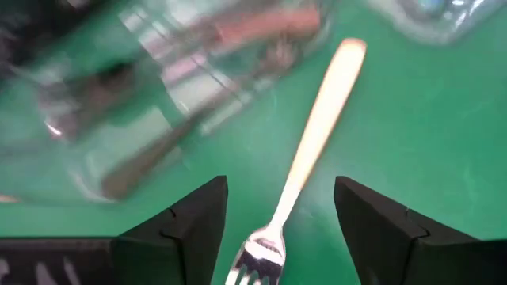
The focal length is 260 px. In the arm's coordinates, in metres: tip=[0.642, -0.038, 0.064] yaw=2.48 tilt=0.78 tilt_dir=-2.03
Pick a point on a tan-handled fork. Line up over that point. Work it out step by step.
Tan-handled fork: at (312, 150)
Going straight down, the gripper lands at: (290, 206)
Offset right in the image ≈ 0.016 m
Offset up in the image ≈ 0.033 m
Image right, in the arm's axes = (cos(yaw), sin(yaw)) = (cos(2.48), sin(2.48)) = (-0.789, 0.614)
Image up, in the arm's axes = (-sin(yaw), cos(yaw)) = (-0.614, -0.789)
Move = offset right * image right + offset up * image up = 0.016 * (-0.789, 0.614) + 0.033 * (-0.614, -0.789) = (-0.033, -0.016) m
New position = tip + move = (0.642, -0.038) + (-0.033, -0.016) = (0.609, -0.054) m
Distance to move = sqrt((-0.033)^2 + (-0.016)^2) = 0.037 m
Lined up to begin with (within 0.02 m)? 0.037 >= 0.02, so no
